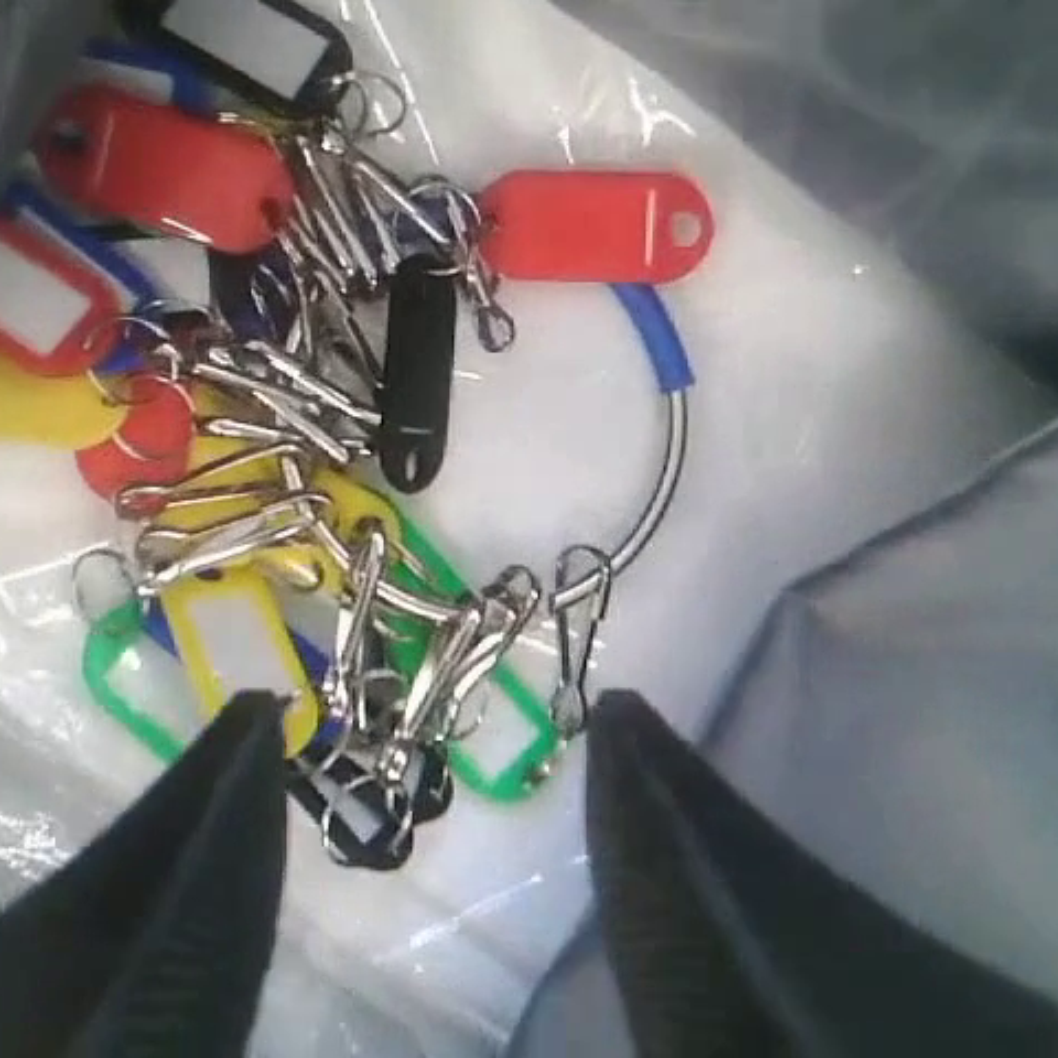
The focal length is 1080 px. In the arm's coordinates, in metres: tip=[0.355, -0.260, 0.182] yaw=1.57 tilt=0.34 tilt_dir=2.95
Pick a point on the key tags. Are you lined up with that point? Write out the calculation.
Key tags: at (318, 422)
Going straight down, the gripper lands at: (397, 624)
Offset right in the image ≈ -0.016 m
Offset up in the image ≈ 0.041 m
Image right, in the arm's axes = (cos(yaw), sin(yaw)) = (cos(1.57), sin(1.57)) = (0.001, 1.000)
Image up, in the arm's axes = (-sin(yaw), cos(yaw)) = (-1.000, 0.001)
Move = offset right × image right + offset up × image up = -0.016 × (0.001, 1.000) + 0.041 × (-1.000, 0.001) = (-0.041, -0.016) m
Target = tip + move = (0.355, -0.260) + (-0.041, -0.016) = (0.314, -0.276) m
Distance to move = √((-0.041)² + (-0.016)²) = 0.044 m
Lined up (within 0.02 m)? 0.044 ≥ 0.02, so no
